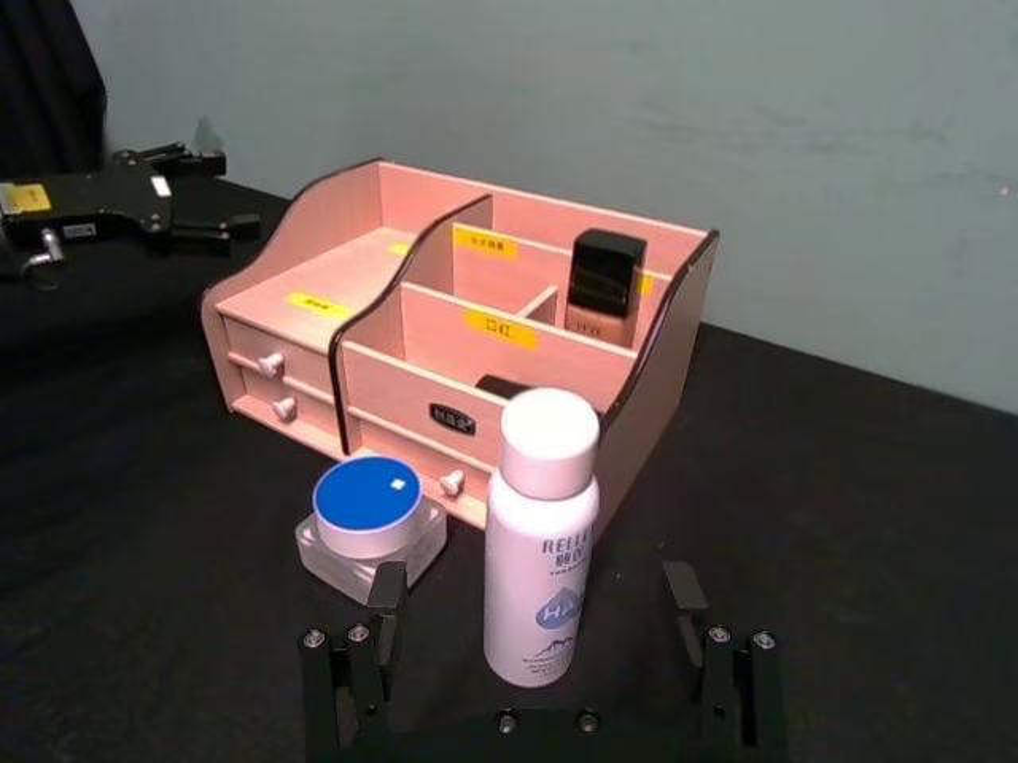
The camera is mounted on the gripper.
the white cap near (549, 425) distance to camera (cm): 22.3
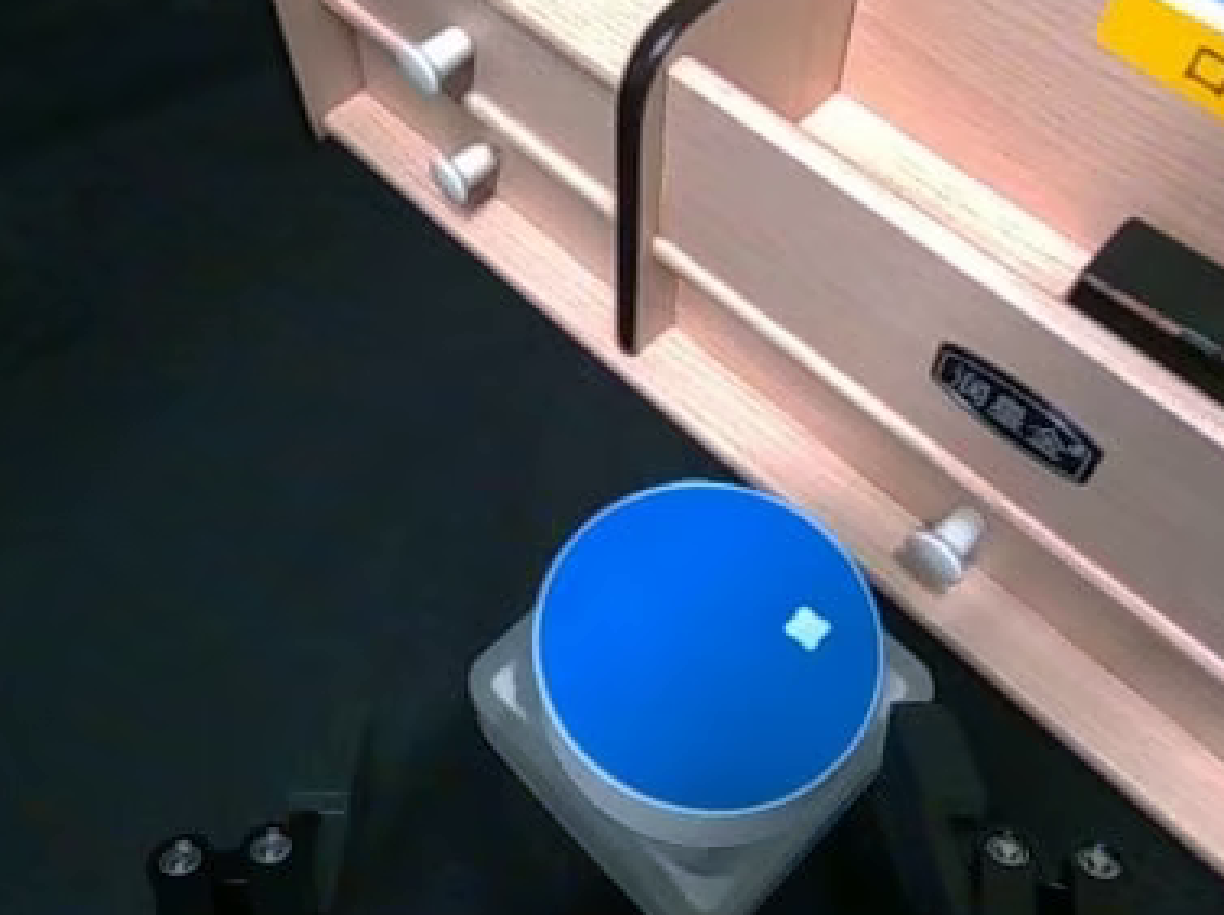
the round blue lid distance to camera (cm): 19.8
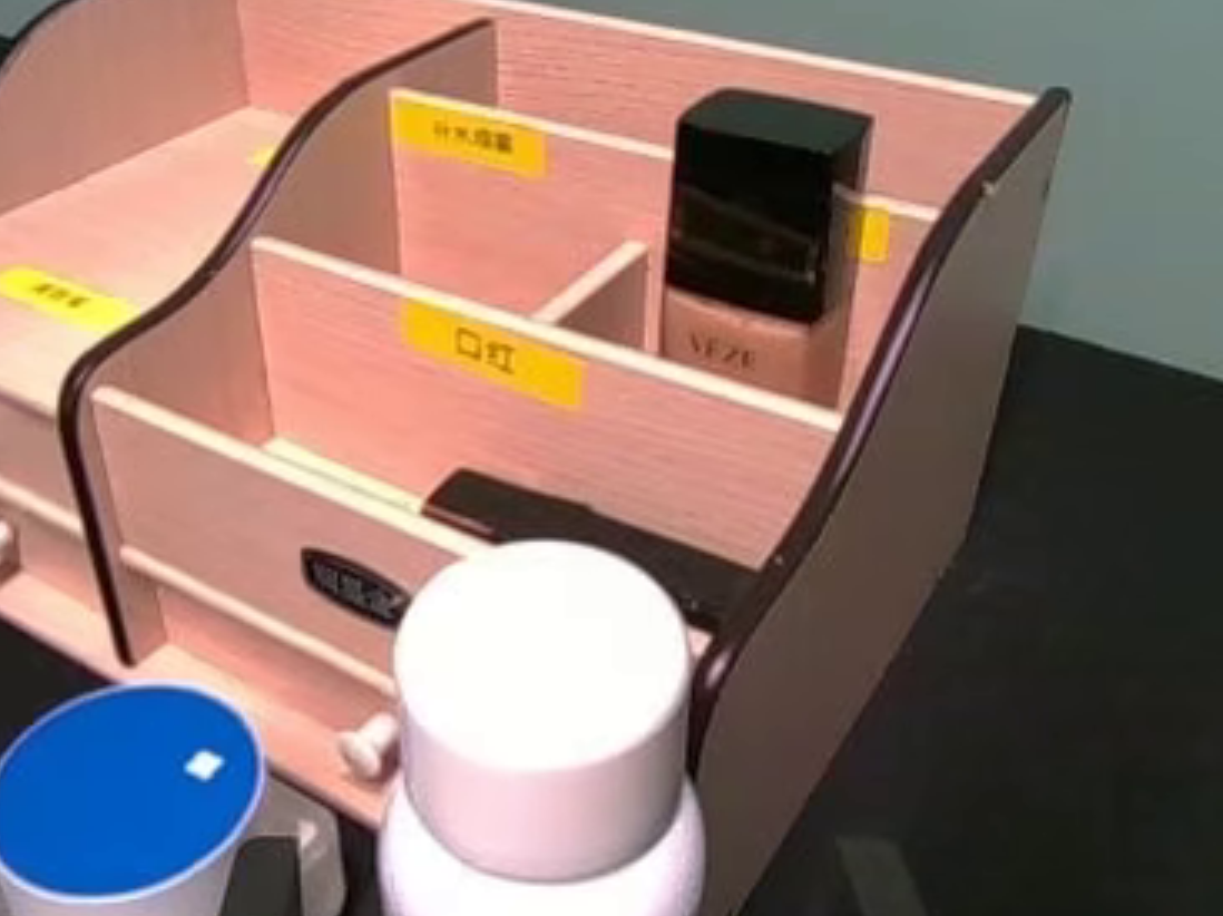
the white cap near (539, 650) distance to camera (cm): 15.6
